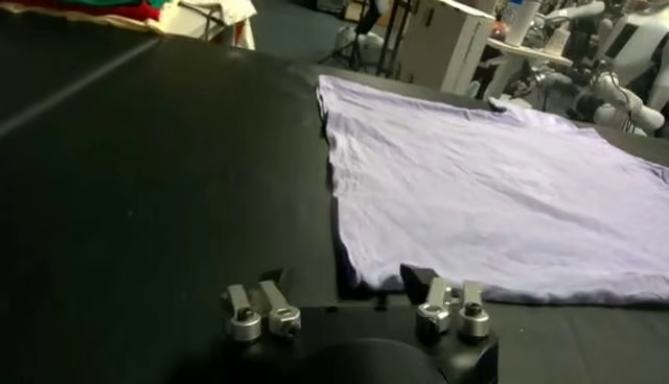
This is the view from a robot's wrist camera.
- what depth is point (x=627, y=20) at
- The range from the camera to point (x=627, y=20) is 1.745 m.
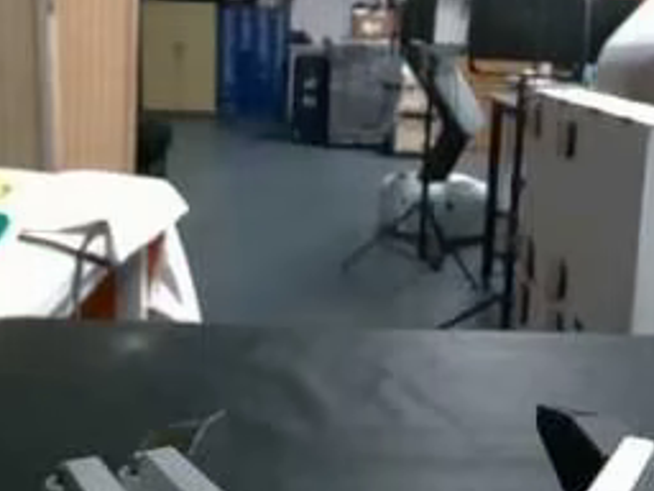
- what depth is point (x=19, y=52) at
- The range from the camera to point (x=19, y=52) is 2.165 m.
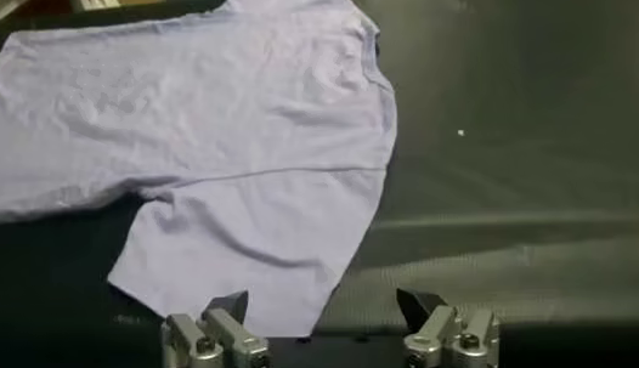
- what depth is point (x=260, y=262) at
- The range from the camera to point (x=260, y=262) is 0.244 m.
